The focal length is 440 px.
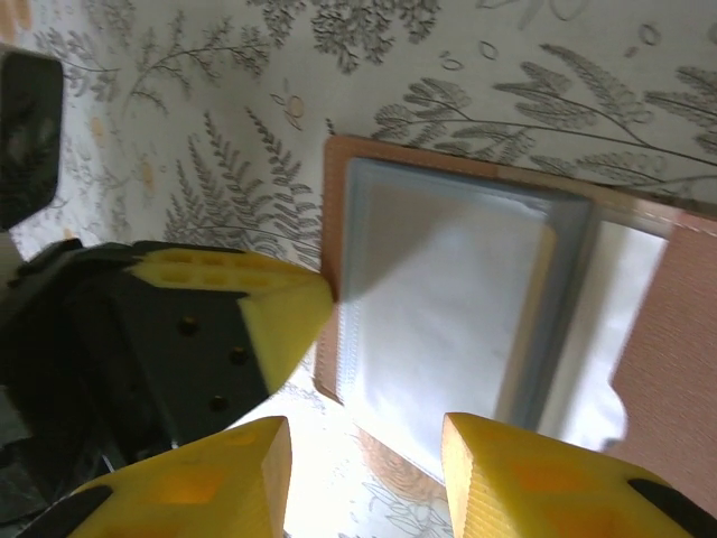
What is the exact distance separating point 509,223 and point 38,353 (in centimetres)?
11.9

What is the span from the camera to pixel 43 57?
0.119 metres

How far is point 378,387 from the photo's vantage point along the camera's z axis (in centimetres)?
15.1

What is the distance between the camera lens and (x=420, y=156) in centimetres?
12.6

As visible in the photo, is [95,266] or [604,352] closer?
[604,352]

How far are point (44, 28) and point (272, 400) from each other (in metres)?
0.267

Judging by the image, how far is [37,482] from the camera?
0.100m

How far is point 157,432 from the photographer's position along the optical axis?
0.453 ft

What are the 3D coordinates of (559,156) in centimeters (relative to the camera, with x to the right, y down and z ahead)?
(4.8, -2.7, 10.6)

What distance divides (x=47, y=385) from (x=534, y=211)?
0.411 feet

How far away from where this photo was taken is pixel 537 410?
117 millimetres

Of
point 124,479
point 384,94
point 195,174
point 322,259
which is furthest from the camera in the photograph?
point 195,174

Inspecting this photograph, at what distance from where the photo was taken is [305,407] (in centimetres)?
20.7

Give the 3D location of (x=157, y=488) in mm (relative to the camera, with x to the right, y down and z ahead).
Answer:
(-31, 33, 65)

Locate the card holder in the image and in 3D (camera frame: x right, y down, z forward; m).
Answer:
[471, 291], at (0.029, 0.006, 0.116)

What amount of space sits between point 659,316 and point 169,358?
124 millimetres

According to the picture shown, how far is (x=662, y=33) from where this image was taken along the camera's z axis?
87 millimetres

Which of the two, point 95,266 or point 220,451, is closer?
point 220,451
